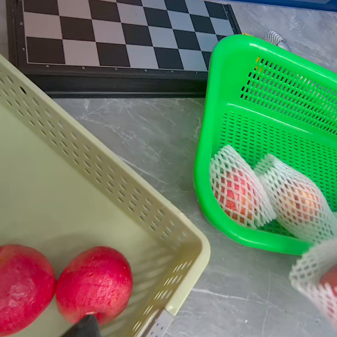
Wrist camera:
<question>Has the beige basket near x=114, y=180 got more than 20 cm of space between it and the camera?</question>
<answer>yep</answer>
<question>Has point x=206, y=124 got more than 40 cm of space between it and the camera?</question>
<answer>nope</answer>
<question>Has point x=240, y=263 got more than 55 cm of space between it and the camera?</question>
<answer>nope</answer>
<question>Has point x=140, y=41 got more than 20 cm of space between it and the camera?</question>
<answer>yep</answer>
<question>Has point x=191, y=297 got more than 40 cm of space between it and the camera?</question>
<answer>nope</answer>
